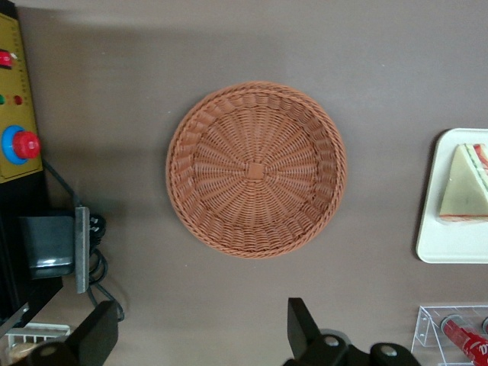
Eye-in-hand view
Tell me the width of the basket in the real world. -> 11.5 inches
